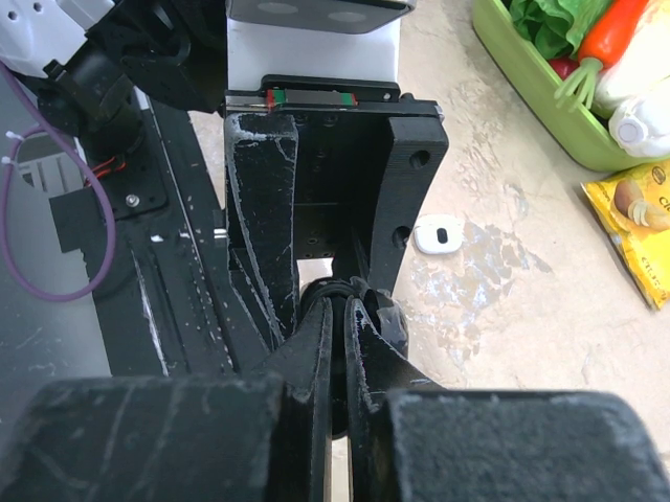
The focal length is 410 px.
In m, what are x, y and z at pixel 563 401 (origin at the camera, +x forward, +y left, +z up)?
(0.033, -0.018, -0.012)

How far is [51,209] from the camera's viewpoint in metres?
0.433

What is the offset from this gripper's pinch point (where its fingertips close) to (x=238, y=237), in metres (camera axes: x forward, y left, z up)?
(0.025, 0.043, 0.026)

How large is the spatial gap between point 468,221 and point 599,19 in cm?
25.9

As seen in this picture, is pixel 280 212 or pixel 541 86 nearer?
pixel 280 212

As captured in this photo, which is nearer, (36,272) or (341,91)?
(341,91)

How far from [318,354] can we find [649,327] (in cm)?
53.6

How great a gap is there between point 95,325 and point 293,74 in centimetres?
37.8

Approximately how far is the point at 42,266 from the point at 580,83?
0.603m

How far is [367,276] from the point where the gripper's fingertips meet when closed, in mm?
20

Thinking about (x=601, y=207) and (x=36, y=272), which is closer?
(x=36, y=272)

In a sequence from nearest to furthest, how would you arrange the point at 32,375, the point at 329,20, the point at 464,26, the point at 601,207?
the point at 329,20 < the point at 32,375 < the point at 601,207 < the point at 464,26

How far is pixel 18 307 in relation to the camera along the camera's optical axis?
0.403 m

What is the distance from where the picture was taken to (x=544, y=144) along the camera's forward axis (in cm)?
53.8

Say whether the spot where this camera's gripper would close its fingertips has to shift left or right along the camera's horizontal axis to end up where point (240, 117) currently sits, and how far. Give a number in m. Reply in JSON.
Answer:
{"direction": "left", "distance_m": 0.029}

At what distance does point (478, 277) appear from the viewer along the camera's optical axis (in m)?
0.473

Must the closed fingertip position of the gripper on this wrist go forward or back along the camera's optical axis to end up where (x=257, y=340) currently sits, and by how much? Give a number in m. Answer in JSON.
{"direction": "forward", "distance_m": 0.277}

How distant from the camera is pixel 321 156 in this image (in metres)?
0.148

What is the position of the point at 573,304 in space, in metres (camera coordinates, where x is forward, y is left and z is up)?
(0.476, -0.268, -0.055)

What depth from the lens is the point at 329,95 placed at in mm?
135

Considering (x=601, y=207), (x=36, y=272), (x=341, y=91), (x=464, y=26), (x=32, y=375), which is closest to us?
(x=341, y=91)

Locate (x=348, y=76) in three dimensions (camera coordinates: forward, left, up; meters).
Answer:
(0.139, -0.002, 0.061)

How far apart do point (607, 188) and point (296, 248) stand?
1.529ft

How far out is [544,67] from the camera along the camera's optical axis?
472 millimetres

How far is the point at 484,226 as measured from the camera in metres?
0.493

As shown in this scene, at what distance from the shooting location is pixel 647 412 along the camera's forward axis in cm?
44.9

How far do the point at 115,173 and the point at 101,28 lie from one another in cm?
26.7
